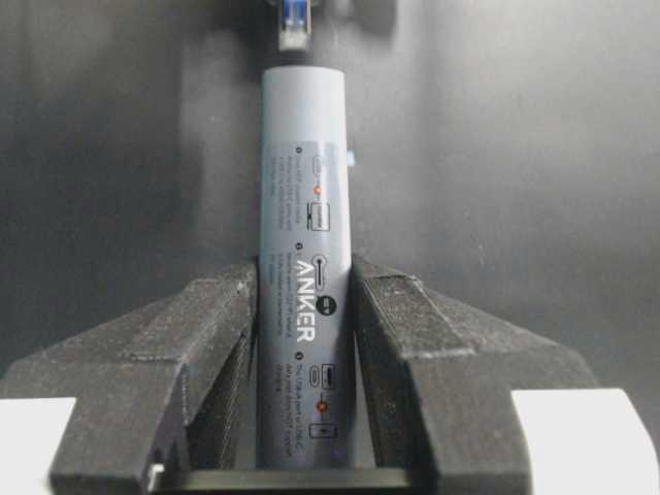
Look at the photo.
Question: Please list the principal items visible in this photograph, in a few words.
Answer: Grey Anker device, black gripper jaws, blue-and-silver connector-like part, dark surface

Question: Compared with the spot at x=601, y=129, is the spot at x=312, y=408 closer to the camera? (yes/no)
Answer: Yes.

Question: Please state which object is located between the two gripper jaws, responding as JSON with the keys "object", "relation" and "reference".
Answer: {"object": "grey Anker device", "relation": "between", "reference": "two black gripper jaws"}

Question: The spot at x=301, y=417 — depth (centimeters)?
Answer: About 14 cm.

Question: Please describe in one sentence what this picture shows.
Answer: The picture shows a slim grey Anker-branded device with printed instructions positioned between two black gripper jaws above a dark surface, with a blue-and-silver part resembling a connector near the top edge.

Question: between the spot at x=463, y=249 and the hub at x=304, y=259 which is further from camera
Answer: The spot at x=463, y=249.

